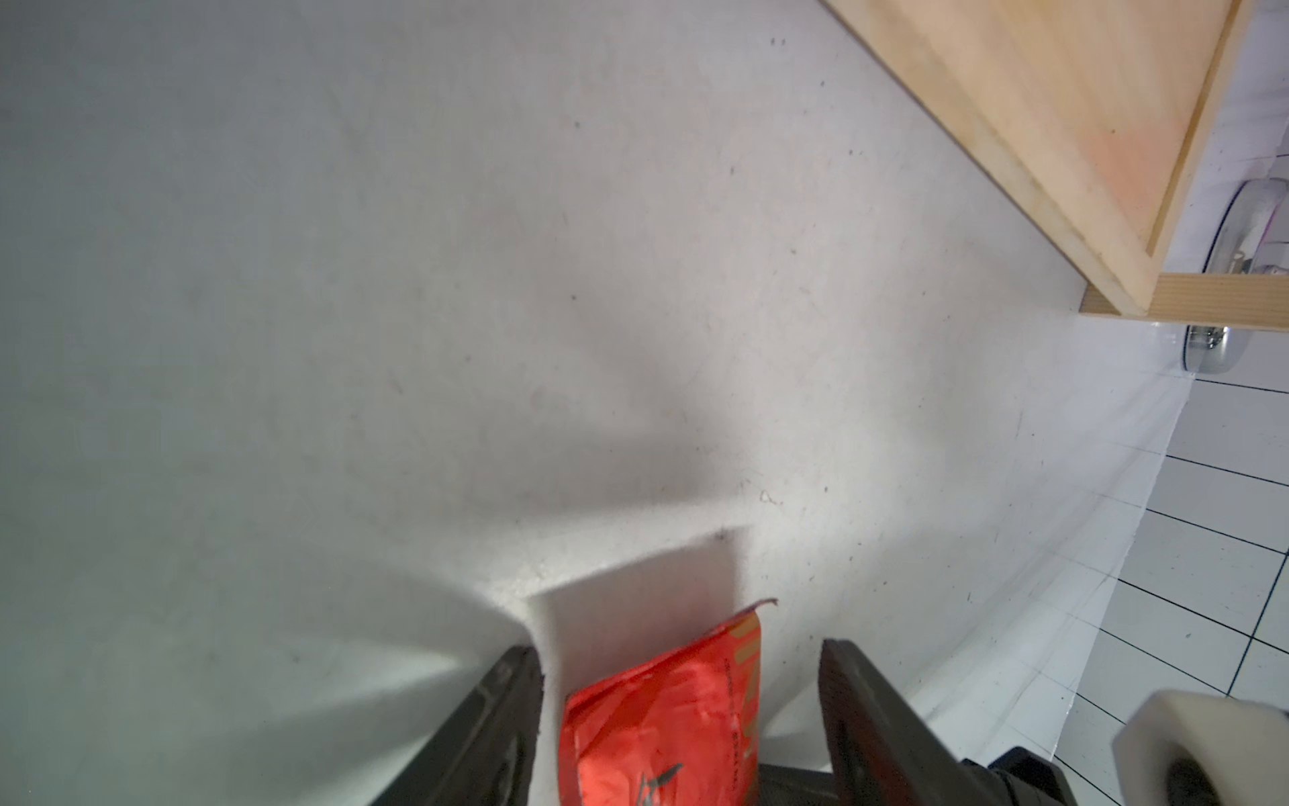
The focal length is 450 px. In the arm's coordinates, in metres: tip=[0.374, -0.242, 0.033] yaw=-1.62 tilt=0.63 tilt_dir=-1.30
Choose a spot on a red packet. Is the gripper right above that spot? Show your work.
Red packet: pixel (660, 729)
Where the gripper would land: (625, 613)
Offset right in the picture: about 0.001 m
Offset up in the picture: about -0.022 m
Picture right, in the arm's axes = (cos(yaw), sin(yaw)) = (cos(-1.62), sin(-1.62)) = (-0.049, -0.999)
Picture up, in the arm's axes = (-sin(yaw), cos(yaw)) = (0.999, -0.049)
Move = offset right * picture right + offset up * picture up = 0.001 * (-0.049, -0.999) + (-0.022) * (0.999, -0.049) = (-0.022, 0.000) m
New position = tip + move = (0.374, -0.242) + (-0.022, 0.000) = (0.352, -0.242) m
Length of the move = sqrt((-0.022)^2 + 0.000^2) = 0.022 m
Lined up (within 0.02 m)? 0.022 >= 0.02, so no
